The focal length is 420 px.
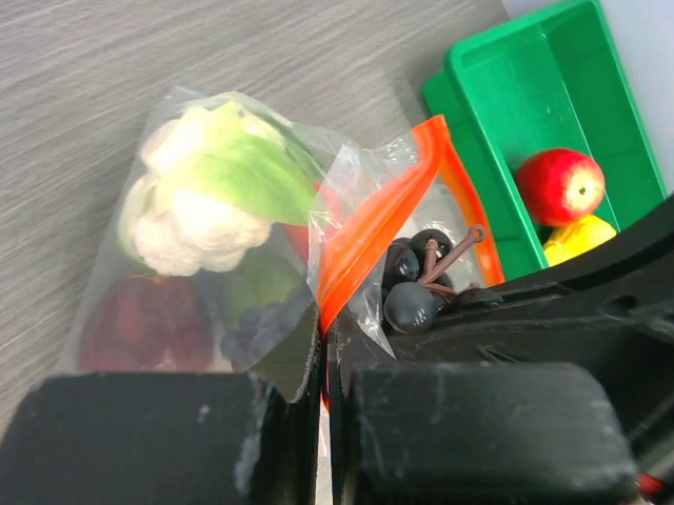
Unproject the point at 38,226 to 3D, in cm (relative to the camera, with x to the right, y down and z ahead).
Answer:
(-19.2, -1.8, 26.2)

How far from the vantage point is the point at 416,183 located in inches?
5.47

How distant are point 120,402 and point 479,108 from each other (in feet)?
1.25

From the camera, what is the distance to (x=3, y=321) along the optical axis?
25.1cm

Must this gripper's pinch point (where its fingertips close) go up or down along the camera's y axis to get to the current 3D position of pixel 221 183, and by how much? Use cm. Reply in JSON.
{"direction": "up", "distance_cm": 5.7}

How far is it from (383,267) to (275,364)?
0.07 m

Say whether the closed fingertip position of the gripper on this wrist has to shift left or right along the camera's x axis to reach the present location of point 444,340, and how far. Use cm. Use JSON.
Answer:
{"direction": "right", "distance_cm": 4.1}

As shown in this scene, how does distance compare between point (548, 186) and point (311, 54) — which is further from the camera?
point (548, 186)

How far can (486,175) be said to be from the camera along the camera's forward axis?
38.6cm

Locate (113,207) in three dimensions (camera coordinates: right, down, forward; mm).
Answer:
(-155, -32, 283)

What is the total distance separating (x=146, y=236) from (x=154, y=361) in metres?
0.09

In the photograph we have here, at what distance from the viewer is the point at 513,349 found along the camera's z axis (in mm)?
136

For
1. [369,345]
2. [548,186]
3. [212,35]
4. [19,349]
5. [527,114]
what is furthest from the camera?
[527,114]

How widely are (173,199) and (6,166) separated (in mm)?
131

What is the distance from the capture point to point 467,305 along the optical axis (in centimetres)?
14.8

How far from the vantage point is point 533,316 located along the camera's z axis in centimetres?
12.9

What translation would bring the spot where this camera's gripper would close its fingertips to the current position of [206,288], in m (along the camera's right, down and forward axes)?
(-0.082, 0.004, 0.121)

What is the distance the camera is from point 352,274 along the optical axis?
4.87 inches

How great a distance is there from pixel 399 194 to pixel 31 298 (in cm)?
25.1

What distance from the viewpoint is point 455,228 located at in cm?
40.5

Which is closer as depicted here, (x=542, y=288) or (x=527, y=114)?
(x=542, y=288)

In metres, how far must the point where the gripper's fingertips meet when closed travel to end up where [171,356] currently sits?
0.16

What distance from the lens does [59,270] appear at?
26.6 centimetres

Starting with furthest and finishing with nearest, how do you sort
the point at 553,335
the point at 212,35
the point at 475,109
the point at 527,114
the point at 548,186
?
1. the point at 527,114
2. the point at 548,186
3. the point at 475,109
4. the point at 212,35
5. the point at 553,335

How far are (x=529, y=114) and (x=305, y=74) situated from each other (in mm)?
278

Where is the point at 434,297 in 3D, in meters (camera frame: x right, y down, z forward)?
(0.036, 0.016, 0.152)

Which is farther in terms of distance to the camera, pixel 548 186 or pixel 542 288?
pixel 548 186
